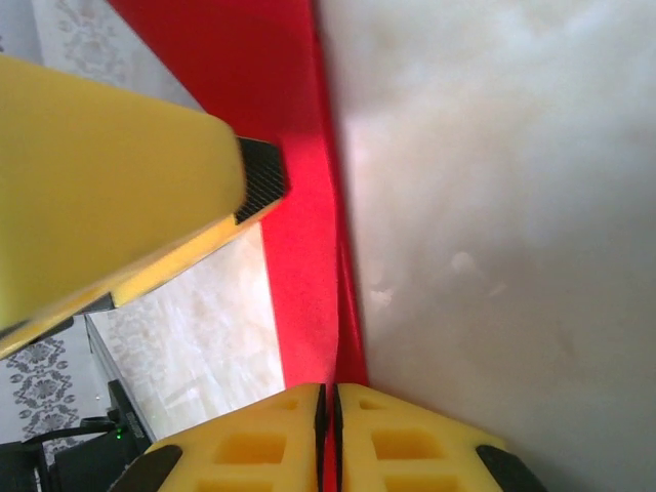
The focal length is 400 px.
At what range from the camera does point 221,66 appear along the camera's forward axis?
0.383 feet

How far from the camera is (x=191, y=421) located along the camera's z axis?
228 mm

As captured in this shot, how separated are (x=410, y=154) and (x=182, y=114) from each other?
39 millimetres

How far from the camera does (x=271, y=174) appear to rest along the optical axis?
0.10 metres

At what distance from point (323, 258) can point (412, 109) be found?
0.135 ft

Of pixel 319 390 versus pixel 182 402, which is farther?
pixel 182 402

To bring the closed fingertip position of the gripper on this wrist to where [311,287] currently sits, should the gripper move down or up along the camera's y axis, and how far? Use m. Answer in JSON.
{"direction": "up", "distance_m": 0.026}

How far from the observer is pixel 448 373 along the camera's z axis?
2.95 inches

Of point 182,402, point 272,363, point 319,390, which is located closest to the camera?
point 319,390

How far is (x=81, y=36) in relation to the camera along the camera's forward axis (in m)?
0.28

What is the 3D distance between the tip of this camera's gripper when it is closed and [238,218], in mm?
51

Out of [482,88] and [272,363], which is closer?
[482,88]

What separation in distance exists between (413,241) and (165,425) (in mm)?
279

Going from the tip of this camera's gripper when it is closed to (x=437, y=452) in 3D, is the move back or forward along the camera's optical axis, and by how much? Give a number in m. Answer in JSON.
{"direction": "back", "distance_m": 0.028}

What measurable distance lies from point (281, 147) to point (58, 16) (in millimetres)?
372

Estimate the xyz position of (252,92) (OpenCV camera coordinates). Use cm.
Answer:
(-2.1, -4.4, 11.1)

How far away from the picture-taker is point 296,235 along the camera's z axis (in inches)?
4.11

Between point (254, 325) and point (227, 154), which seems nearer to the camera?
point (227, 154)

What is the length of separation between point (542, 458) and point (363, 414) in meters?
0.03

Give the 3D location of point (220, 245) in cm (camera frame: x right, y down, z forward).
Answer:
(-3.0, -0.1, 11.4)

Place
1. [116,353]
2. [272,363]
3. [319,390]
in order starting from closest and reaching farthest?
[319,390] → [272,363] → [116,353]

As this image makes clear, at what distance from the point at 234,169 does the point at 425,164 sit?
3.3cm

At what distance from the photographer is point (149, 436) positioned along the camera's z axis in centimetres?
35.1

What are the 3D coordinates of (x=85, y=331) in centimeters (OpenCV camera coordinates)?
(-37.6, 12.6, 61.9)

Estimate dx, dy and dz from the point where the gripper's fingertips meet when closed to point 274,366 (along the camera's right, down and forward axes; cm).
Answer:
(-1.8, 0.3, 3.8)

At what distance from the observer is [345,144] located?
0.283ft

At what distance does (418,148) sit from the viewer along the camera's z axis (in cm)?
7.1
